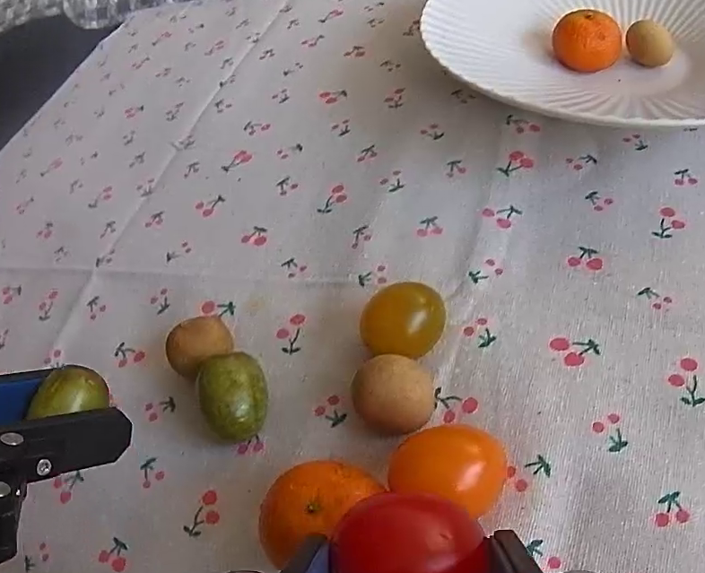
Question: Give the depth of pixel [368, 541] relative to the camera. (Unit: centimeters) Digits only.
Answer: 12.3

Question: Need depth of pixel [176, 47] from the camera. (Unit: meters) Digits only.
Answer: 0.493

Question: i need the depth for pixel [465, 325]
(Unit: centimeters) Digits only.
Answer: 25.0

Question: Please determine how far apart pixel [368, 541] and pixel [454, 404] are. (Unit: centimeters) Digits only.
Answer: 11.2

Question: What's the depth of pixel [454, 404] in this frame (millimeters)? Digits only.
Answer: 231

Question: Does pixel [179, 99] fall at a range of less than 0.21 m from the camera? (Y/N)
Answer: N

